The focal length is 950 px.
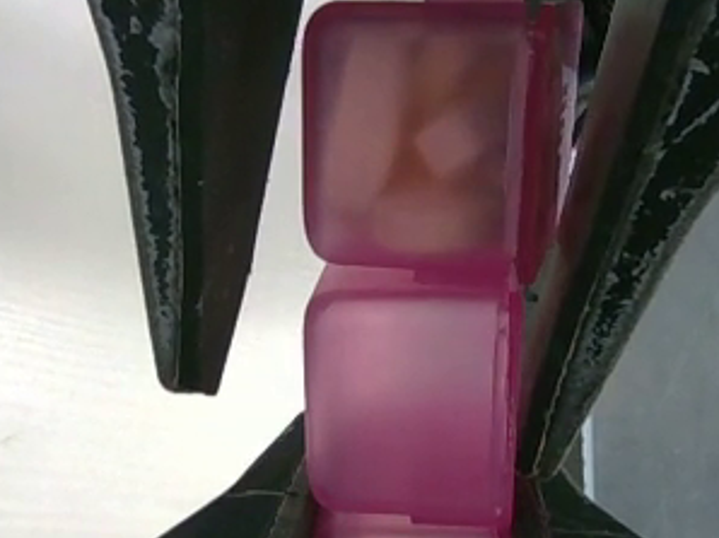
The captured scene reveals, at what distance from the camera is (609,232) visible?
87 mm

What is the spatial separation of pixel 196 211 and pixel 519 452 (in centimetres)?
4.5

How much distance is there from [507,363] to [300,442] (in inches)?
1.67

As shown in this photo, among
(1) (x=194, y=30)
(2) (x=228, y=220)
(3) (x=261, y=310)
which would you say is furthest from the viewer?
(3) (x=261, y=310)

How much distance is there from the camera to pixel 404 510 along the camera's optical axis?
102 mm

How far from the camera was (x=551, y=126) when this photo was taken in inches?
3.79

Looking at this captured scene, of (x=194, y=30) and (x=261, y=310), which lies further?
(x=261, y=310)

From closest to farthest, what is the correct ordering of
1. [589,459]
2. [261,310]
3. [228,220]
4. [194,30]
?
[194,30] < [228,220] < [261,310] < [589,459]

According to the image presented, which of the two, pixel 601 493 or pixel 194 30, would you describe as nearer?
pixel 194 30

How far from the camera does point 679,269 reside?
0.577m

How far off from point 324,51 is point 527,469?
5.1cm

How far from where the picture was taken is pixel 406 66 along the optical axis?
0.092m

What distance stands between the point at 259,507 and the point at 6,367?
0.168 meters

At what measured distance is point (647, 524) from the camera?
1.576 feet

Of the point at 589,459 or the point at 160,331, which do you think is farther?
the point at 589,459

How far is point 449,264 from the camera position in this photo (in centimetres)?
9.6

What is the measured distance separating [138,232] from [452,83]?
35 millimetres

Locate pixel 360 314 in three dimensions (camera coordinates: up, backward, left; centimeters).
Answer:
(-0.5, -9.7, 0.0)

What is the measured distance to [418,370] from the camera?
9.8 cm

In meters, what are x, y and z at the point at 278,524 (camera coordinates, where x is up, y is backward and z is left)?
(-0.027, -0.098, 0.008)

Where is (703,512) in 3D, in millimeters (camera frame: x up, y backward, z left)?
(-142, -533, -201)

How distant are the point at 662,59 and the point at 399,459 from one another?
0.049 meters

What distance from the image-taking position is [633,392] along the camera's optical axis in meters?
0.500
